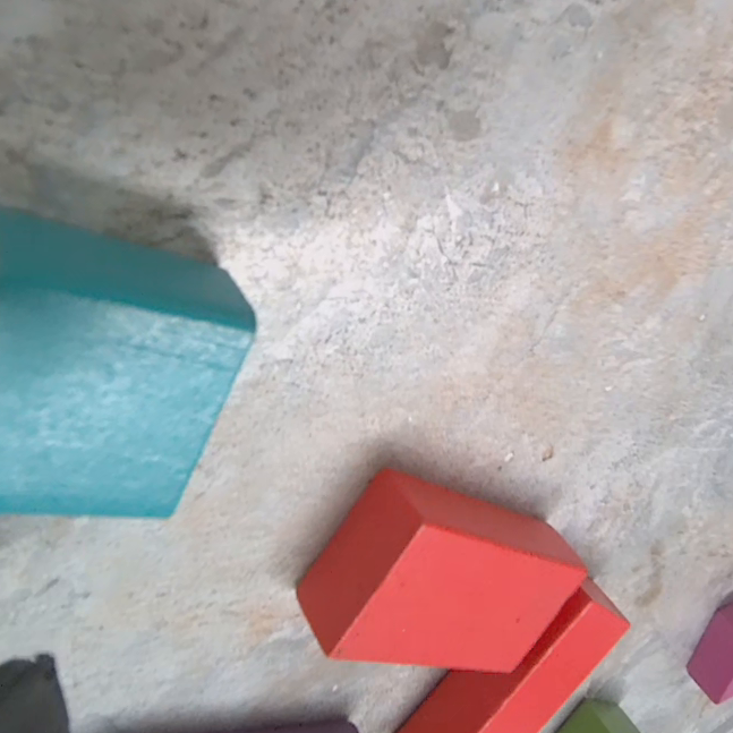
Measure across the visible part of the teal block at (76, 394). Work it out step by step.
Physical size ≈ 3.1 cm
Edges: (44, 513), (119, 242)
Size in pixels = √((119 − 44)² + (513 − 242)²) = 281 px
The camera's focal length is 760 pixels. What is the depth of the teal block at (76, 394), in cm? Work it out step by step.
Distance from the camera = focal length × physical size / size in pixels = 760 × 3.1 / 281 = 8.4 cm
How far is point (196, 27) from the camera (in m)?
0.088
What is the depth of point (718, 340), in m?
0.182
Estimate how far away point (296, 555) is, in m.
0.138
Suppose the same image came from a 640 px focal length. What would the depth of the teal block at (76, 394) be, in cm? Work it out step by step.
Distance from the camera = focal length × physical size / size in pixels = 640 × 3.1 / 281 = 7.1 cm
